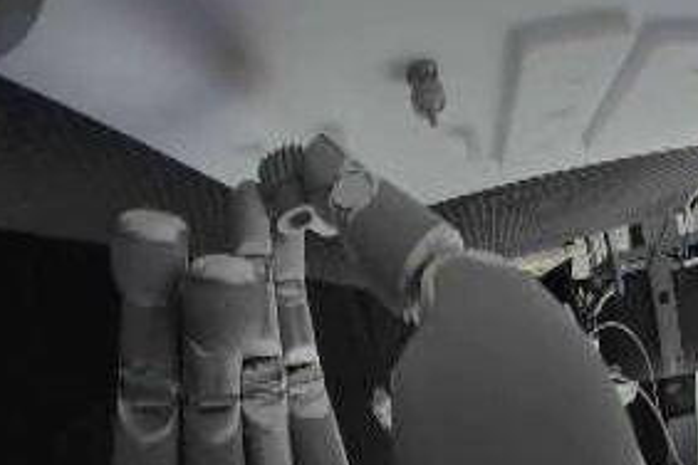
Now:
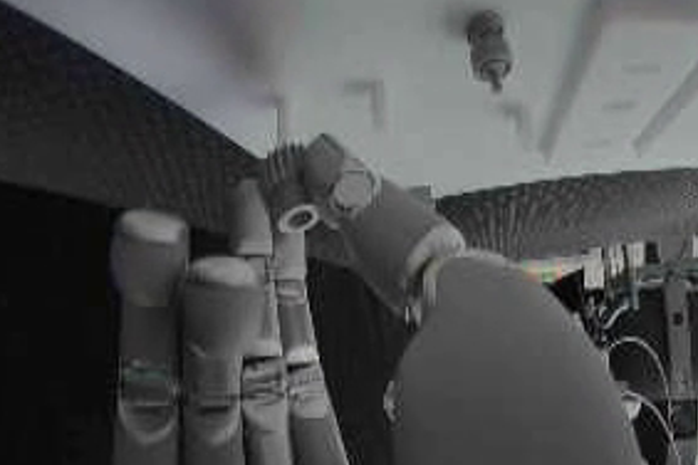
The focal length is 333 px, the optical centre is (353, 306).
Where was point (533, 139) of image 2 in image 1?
[484, 152]
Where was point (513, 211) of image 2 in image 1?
[484, 214]
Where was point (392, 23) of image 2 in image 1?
[343, 78]
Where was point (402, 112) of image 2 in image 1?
[362, 145]
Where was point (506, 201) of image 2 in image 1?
[475, 206]
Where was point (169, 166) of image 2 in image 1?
[163, 208]
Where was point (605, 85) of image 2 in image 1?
[539, 99]
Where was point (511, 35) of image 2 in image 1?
[442, 77]
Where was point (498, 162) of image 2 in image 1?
[457, 174]
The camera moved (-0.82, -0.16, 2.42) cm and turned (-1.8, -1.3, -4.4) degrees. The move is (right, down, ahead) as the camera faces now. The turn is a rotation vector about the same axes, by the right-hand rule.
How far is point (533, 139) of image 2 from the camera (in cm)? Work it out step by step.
Same point in image 1: (484, 152)
Lens distortion: too large to triangulate
Depth ≈ 16.9 cm
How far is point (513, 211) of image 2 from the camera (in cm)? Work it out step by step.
Same point in image 1: (484, 214)
Lens distortion: too large to triangulate
Depth ≈ 31.3 cm
